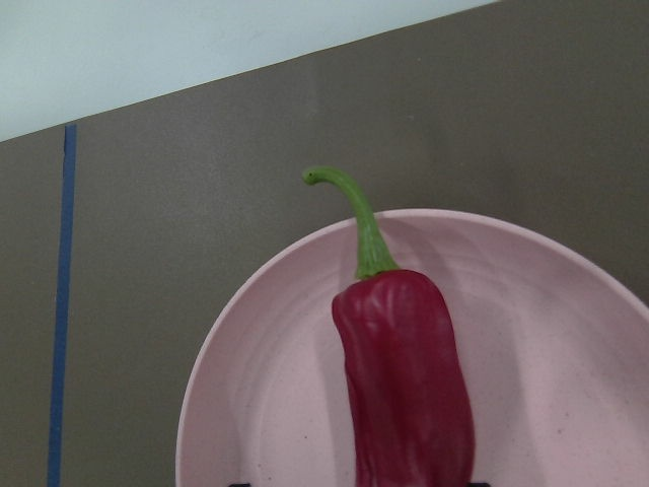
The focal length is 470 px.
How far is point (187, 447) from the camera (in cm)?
20.5
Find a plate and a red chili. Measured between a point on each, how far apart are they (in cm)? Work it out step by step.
Plate: at (553, 334), depth ~ 17.3 cm
Red chili: at (409, 398), depth ~ 15.9 cm
Offset in the image plane ~ 5.9 cm
Depth offset = 17.3 - 15.9 = 1.4 cm
Distance = sqrt(offset in the image plane**2 + depth offset**2) = sqrt(5.9**2 + 1.4**2) = 6.1 cm
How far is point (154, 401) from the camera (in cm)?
25.1
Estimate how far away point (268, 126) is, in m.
0.25
